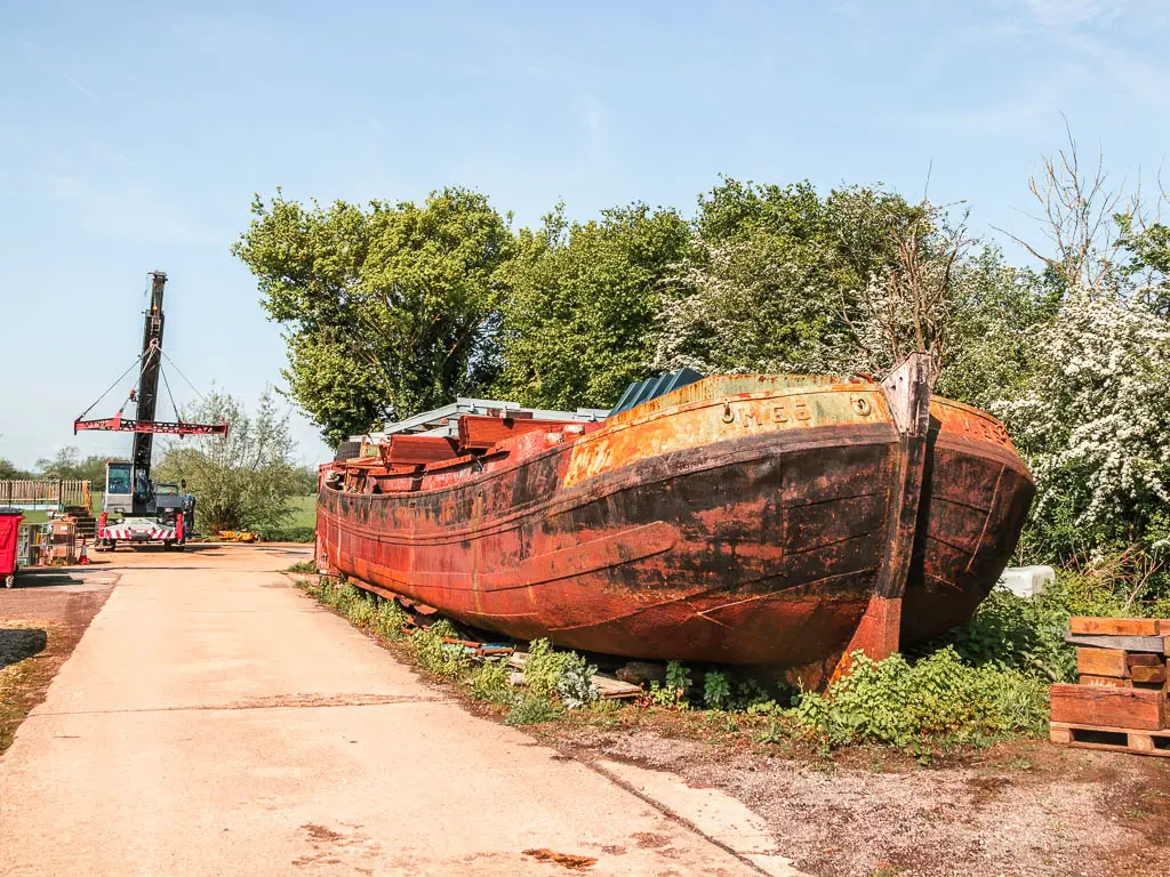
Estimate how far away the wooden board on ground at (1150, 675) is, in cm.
564.8
